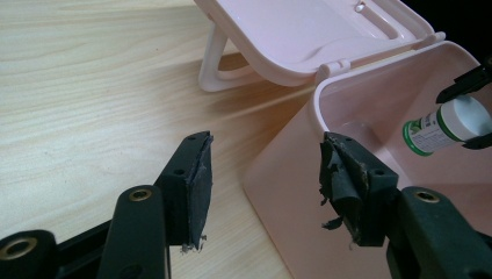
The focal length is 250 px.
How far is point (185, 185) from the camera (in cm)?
7.1
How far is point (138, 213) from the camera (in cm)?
6.2
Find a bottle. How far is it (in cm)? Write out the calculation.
Position in the image: (460, 122)
Edge pixels: (440, 108), (453, 143)
Span in the image = sqrt((453 - 440)^2 + (143 - 108)^2) = 37 px
Real span ≈ 3.2 cm
Depth = focal length * real span / span in the image = 250 * 3.2 / 37 = 21.6 cm
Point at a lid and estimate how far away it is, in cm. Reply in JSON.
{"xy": [291, 35], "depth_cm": 21.1}
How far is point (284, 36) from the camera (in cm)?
20.6
